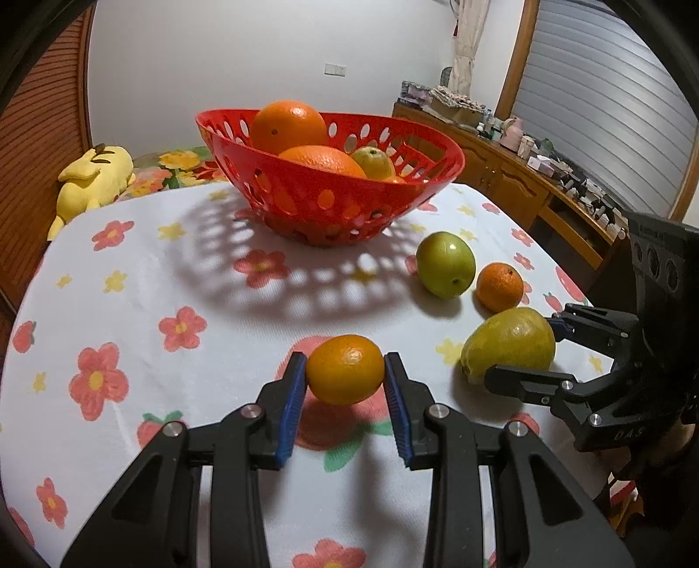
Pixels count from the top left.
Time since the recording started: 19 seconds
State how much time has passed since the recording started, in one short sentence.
19 seconds have passed since the recording started.

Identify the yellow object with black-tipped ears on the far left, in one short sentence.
It is a yellow plush toy.

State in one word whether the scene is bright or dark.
Bright

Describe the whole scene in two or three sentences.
A gripper holds a small orange fruit above a table covered with a white floral cloth, while a second gripper on the right is at a greenish-yellow fruit. A red perforated basket of fruit stands on the table, with a green fruit and another small orange fruit beside it. Behind the table are a pale wall, a cluttered wooden sideboard and a window with closed blinds.

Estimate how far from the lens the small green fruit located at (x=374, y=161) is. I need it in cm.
23.4 centimetres

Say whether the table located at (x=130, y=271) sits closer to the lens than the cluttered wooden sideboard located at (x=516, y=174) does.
yes

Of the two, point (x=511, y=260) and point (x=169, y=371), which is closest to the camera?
point (x=169, y=371)

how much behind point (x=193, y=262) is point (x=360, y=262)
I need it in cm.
3.8 centimetres

